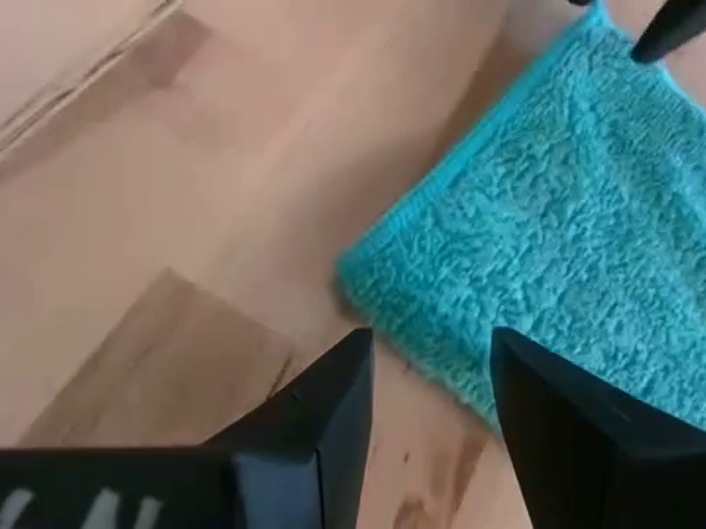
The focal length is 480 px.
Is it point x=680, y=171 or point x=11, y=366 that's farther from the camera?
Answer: point x=680, y=171
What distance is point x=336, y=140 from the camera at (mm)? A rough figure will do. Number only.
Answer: 132
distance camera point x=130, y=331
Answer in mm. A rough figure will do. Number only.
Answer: 106
